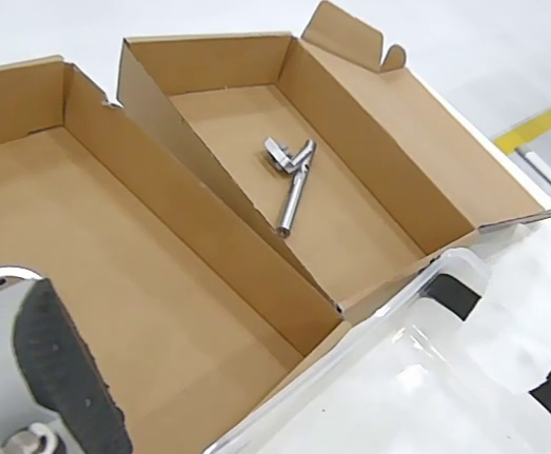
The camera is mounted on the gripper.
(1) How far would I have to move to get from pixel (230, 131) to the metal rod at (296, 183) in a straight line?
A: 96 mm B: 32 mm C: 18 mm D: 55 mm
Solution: A
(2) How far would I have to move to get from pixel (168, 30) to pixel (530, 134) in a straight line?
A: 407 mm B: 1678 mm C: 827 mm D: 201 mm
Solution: B
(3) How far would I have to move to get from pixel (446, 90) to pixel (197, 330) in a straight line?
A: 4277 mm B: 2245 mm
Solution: B
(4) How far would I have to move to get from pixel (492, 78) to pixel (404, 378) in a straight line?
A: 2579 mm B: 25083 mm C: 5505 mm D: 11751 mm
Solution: A
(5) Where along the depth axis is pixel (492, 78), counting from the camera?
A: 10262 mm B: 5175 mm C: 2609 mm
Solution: C
